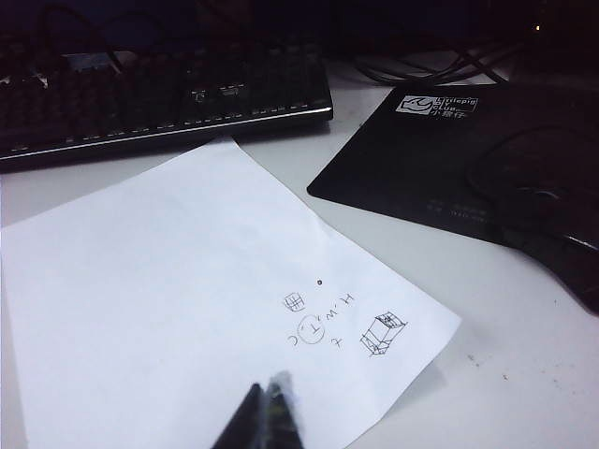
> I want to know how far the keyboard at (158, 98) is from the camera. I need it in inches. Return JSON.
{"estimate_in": 16.4}
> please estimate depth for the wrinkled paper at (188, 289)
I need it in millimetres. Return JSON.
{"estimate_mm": 276}
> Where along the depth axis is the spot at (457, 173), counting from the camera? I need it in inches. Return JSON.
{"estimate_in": 13.1}
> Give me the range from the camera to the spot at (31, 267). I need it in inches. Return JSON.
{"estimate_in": 12.2}
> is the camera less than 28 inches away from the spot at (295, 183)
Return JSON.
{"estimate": true}
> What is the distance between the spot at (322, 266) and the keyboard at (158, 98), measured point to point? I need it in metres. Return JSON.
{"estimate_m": 0.257}
